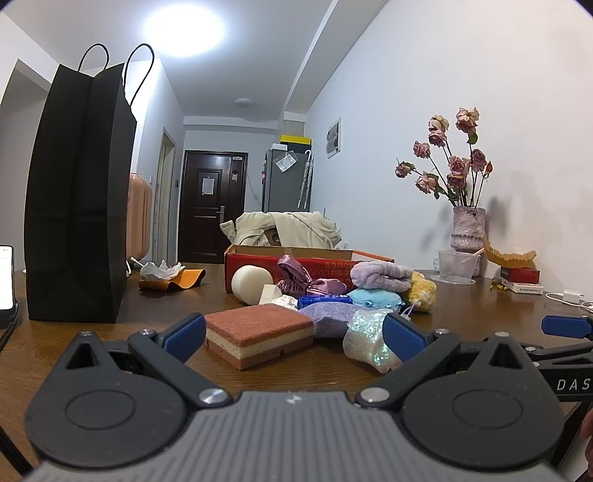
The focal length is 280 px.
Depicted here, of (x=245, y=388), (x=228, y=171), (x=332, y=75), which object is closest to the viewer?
(x=245, y=388)

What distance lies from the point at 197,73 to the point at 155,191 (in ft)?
5.45

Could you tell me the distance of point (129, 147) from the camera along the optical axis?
0.42m

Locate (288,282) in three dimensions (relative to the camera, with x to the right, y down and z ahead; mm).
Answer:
(-11, 59, 461)

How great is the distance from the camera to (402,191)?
1430 millimetres

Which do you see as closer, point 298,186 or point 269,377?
point 269,377

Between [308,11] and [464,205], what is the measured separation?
215.6 cm

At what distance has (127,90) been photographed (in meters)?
2.34

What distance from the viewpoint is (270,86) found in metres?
3.30

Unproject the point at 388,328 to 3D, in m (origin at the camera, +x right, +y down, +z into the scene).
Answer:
(0.047, 0.041, 0.131)

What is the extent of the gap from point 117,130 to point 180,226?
4745 millimetres

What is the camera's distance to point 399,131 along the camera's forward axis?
1436mm

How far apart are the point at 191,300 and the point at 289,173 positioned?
304.3 centimetres

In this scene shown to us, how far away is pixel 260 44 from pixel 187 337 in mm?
3097

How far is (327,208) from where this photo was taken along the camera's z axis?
2.73 meters

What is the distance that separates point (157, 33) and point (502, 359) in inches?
126.85

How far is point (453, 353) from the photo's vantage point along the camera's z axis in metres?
0.08

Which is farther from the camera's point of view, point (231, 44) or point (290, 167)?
point (290, 167)

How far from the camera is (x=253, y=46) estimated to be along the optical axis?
2332mm

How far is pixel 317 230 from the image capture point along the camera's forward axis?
139.6 centimetres

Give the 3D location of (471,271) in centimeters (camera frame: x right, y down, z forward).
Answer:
(51.6, 7.1, 69.4)

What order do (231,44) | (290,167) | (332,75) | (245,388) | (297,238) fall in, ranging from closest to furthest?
(245,388), (297,238), (231,44), (332,75), (290,167)

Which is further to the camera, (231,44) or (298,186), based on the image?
(298,186)
